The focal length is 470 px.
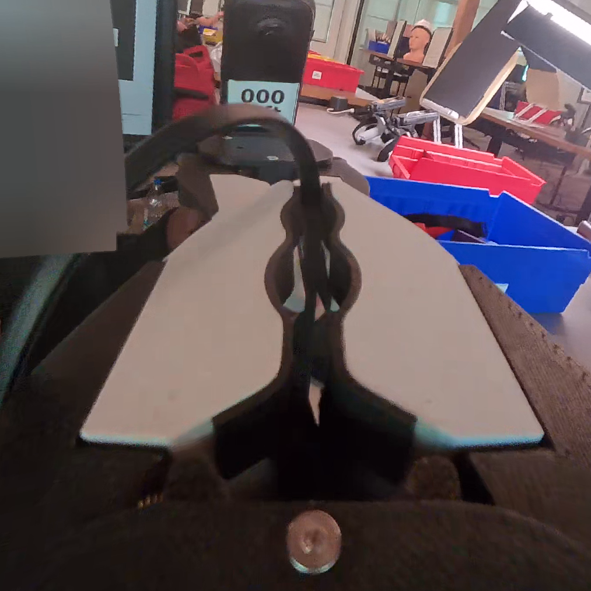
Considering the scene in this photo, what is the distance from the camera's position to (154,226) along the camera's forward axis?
0.33 meters

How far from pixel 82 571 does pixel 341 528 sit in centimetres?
2.7

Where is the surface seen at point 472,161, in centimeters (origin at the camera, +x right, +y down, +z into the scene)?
(45.0, -34.7, 112.6)

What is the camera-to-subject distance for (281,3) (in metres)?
0.21

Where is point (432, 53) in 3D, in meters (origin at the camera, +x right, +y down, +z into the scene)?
(1.232, -2.185, 3.852)

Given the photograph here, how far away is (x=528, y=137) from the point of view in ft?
8.88

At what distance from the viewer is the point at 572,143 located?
2388 millimetres

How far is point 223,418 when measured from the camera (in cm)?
7.1

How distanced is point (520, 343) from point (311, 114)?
176.5 centimetres

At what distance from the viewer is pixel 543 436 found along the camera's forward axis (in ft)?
0.22

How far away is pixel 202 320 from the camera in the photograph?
0.08 m

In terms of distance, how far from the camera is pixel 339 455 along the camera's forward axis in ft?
1.24
